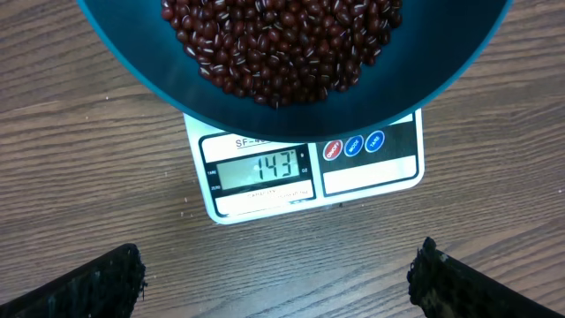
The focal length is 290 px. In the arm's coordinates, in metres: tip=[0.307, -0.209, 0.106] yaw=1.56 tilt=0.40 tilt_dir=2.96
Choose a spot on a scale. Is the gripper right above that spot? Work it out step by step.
Scale: at (266, 179)
Spot straight below the gripper: (271, 200)
Gap right in the picture: about -0.004 m
Gap up in the picture: about 0.014 m
Picture right, in the arm's axes = (cos(yaw), sin(yaw)) = (cos(1.56), sin(1.56)) = (0.011, 1.000)
Picture up, in the arm's axes = (-sin(yaw), cos(yaw)) = (-1.000, 0.011)
Move = gap right * picture right + gap up * picture up = -0.004 * (0.011, 1.000) + 0.014 * (-1.000, 0.011) = (-0.014, -0.004) m
Target = tip + move = (0.307, -0.209) + (-0.014, -0.004) = (0.293, -0.213) m
Distance to move = sqrt((-0.014)^2 + (-0.004)^2) = 0.015 m
Lined up (within 0.02 m)? 0.015 < 0.02, so yes
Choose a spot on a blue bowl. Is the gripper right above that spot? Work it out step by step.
Blue bowl: at (440, 39)
Spot straight below the gripper: (271, 200)
Gap right in the picture: about 0.071 m
Gap up in the picture: about 0.086 m
Picture right, in the arm's axes = (cos(yaw), sin(yaw)) = (cos(1.56), sin(1.56)) = (0.011, 1.000)
Picture up, in the arm's axes = (-sin(yaw), cos(yaw)) = (-1.000, 0.011)
Move = gap right * picture right + gap up * picture up = 0.071 * (0.011, 1.000) + 0.086 * (-1.000, 0.011) = (-0.085, 0.072) m
Target = tip + move = (0.307, -0.209) + (-0.085, 0.072) = (0.222, -0.137) m
Distance to move = sqrt((-0.085)^2 + 0.072^2) = 0.111 m
Lined up (within 0.02 m)? 0.111 >= 0.02, so no
